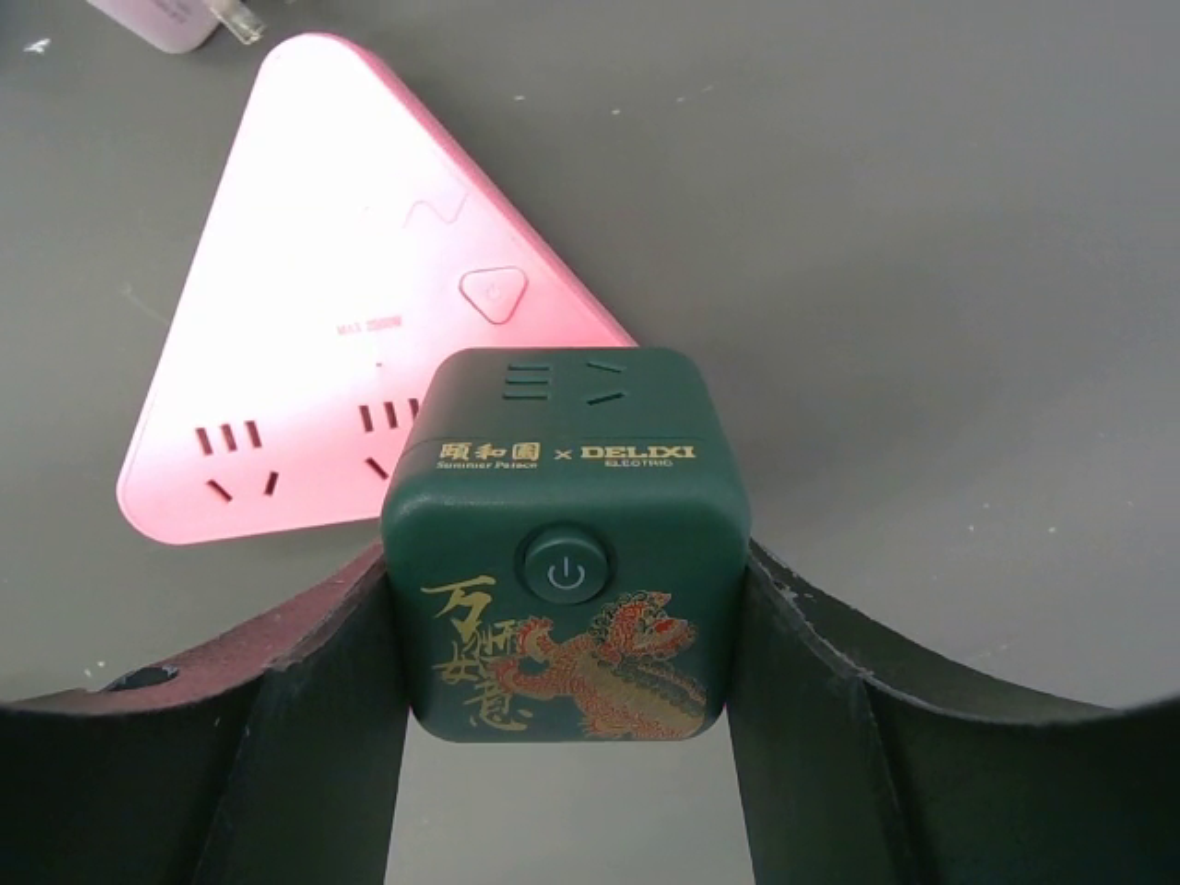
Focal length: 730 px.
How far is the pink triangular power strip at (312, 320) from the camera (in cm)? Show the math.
Actual size ≈ 12.4 cm
Endpoints: (119, 495), (480, 171)
Apparent size = √((480 − 119)² + (495 − 171)²) = 485 px
Depth = focal length × actual size ÷ apparent size = 730 × 12.4 ÷ 485 = 18.7 cm
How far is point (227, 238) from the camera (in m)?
0.172
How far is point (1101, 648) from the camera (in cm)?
25.0
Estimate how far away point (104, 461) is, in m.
0.216
